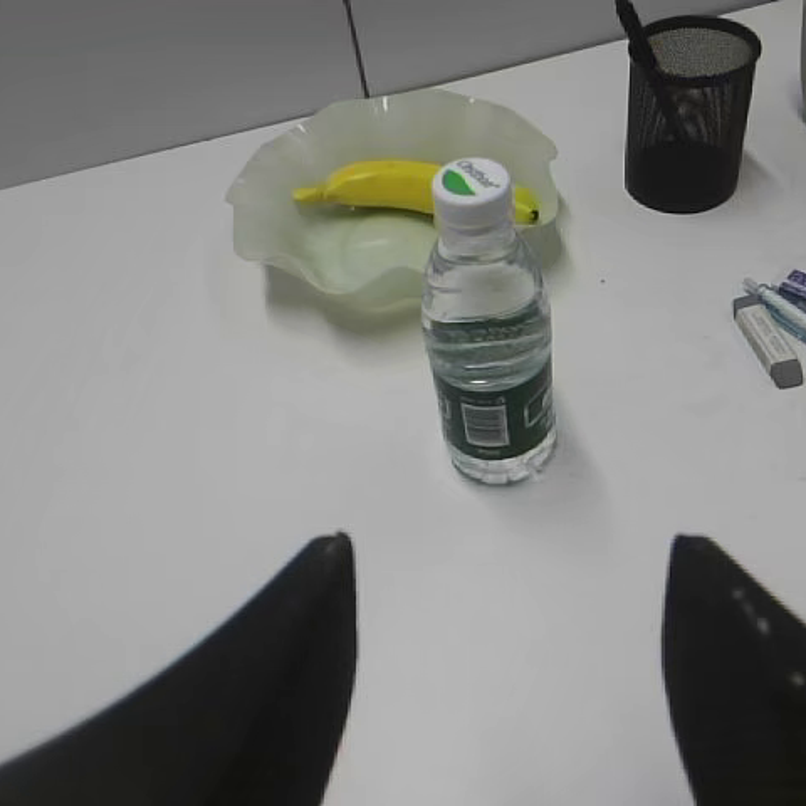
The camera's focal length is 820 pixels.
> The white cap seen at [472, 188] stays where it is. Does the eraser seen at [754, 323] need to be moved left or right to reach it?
left
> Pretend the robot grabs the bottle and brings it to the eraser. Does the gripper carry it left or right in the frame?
right
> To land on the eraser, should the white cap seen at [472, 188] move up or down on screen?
down
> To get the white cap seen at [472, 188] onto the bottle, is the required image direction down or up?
down
